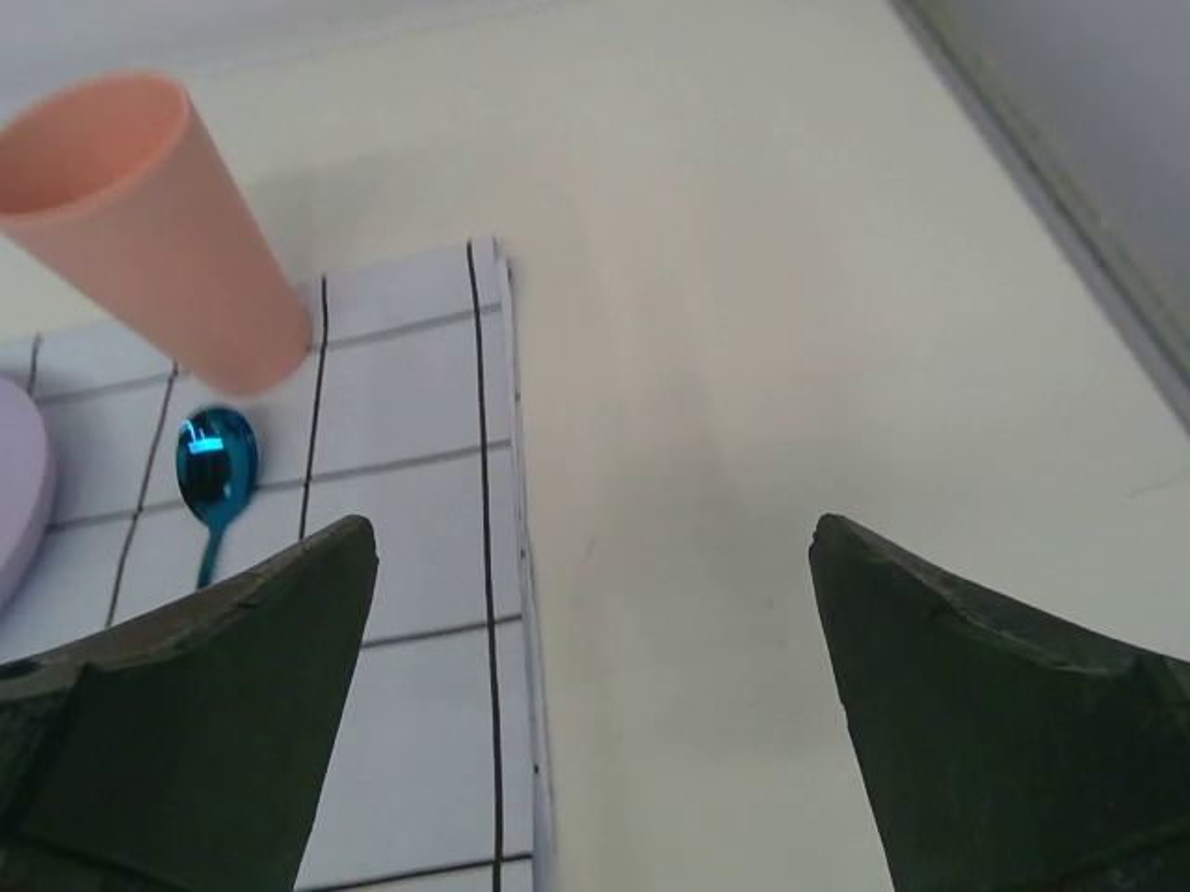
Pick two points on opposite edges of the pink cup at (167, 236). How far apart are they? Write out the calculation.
Actual size: about 7.3 cm
Edges: (77, 287), (241, 196)
Size in pixels = sqrt((241 - 77)^2 + (287 - 196)^2) = 188 px
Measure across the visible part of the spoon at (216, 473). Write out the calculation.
Actual size: about 6.6 cm
Edges: (216, 407), (216, 554)
Size in pixels = 554 - 407 = 147 px
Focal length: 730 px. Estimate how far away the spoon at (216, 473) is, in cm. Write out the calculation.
Distance from the camera = focal length * actual size / size in pixels = 730 * 6.6 / 147 = 32.8 cm
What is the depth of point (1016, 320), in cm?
32.5
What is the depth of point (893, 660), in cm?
10.9
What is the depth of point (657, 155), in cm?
42.6
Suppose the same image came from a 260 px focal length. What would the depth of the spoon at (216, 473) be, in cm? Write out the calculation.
Distance from the camera = focal length * actual size / size in pixels = 260 * 6.6 / 147 = 11.7 cm
